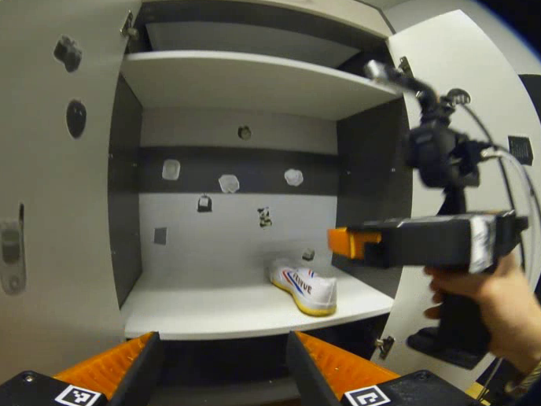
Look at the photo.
Please identify which of pixel [250, 172] and pixel [96, 270] is nearest the camera.
=> pixel [96, 270]
Distance of pixel [123, 222] from the lens?
=> ~14.6 inches
In this picture, how far from the camera is pixel [152, 327]?
=> ~11.4 inches
Can you tell how far pixel [208, 272] is from the camera?
=> ~21.4 inches
distance camera pixel [310, 79]
=> ~14.6 inches
distance camera pixel [338, 189]
=> ~24.0 inches
